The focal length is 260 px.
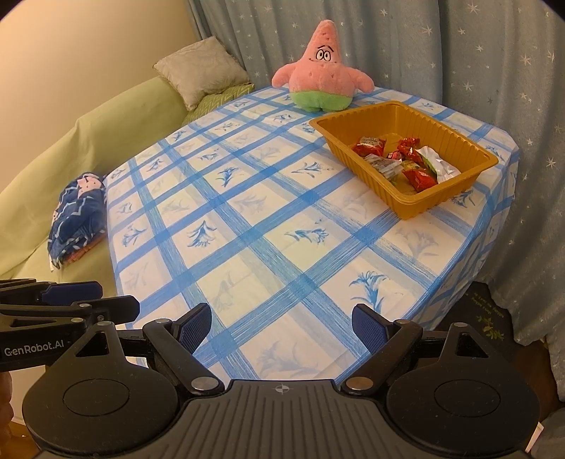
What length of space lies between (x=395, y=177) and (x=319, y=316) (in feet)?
0.867

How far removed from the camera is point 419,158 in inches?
15.63

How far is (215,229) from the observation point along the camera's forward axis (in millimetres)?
409

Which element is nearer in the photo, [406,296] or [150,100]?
[406,296]

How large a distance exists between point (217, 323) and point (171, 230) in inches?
8.39

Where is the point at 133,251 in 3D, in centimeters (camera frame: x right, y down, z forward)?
(-26.3, 1.2, 41.9)

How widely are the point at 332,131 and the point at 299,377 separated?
42.1 centimetres

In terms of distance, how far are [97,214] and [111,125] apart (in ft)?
1.952

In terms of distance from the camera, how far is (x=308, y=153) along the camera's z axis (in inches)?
19.81

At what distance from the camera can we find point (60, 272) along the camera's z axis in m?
0.935

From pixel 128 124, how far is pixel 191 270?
4.429ft

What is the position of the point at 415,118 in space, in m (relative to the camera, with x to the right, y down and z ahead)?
(0.262, -0.246, 0.428)

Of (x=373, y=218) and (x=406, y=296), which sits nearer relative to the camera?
(x=406, y=296)

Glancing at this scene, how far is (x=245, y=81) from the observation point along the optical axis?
1343mm

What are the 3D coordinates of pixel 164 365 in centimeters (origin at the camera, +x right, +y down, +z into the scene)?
(-3.5, 3.6, 6.7)

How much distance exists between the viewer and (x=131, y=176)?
0.623m

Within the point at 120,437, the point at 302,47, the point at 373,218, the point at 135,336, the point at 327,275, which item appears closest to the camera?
the point at 120,437

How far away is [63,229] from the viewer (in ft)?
2.897

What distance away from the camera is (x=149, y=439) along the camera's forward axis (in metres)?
0.035

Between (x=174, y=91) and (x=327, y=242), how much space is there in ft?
4.848

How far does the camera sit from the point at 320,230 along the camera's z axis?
364 millimetres

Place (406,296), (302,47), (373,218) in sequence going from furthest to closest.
1. (302,47)
2. (373,218)
3. (406,296)

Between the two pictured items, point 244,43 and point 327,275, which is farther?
point 244,43
